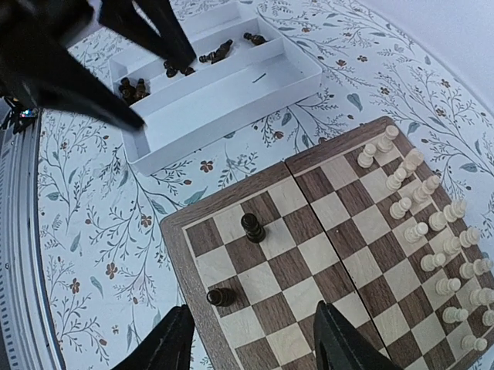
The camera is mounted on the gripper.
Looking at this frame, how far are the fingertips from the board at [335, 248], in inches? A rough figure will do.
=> ~6 inches
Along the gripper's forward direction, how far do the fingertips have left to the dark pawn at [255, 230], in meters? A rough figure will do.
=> ~0.11 meters
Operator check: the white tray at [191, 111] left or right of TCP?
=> left
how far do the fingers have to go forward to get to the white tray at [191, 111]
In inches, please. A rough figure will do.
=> ~12 inches
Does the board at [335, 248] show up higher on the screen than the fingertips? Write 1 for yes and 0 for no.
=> 1
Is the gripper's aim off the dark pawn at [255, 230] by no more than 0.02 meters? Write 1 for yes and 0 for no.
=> 0
